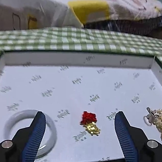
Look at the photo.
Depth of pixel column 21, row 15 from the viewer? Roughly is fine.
69 centimetres.
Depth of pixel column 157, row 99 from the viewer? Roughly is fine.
26 centimetres.
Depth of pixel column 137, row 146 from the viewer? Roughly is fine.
8 centimetres.
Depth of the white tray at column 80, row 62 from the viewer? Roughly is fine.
31 centimetres.
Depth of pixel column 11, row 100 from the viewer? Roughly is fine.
22 centimetres.
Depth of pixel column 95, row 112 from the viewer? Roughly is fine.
23 centimetres.
